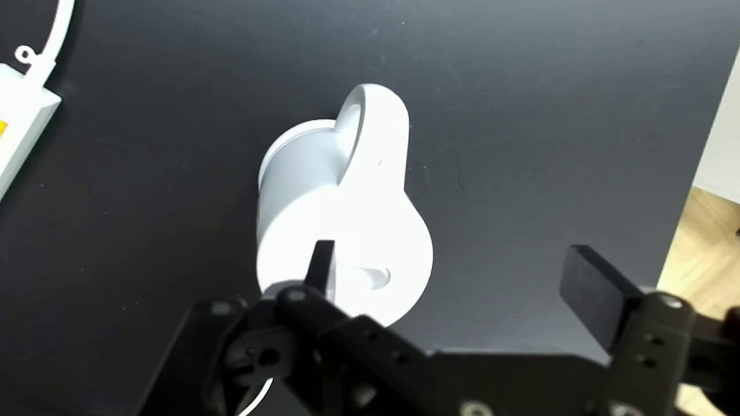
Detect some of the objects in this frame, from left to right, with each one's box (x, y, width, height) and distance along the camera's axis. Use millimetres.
white power strip: [0, 0, 74, 199], 348 mm
white electric kettle: [257, 84, 175, 242], 280 mm

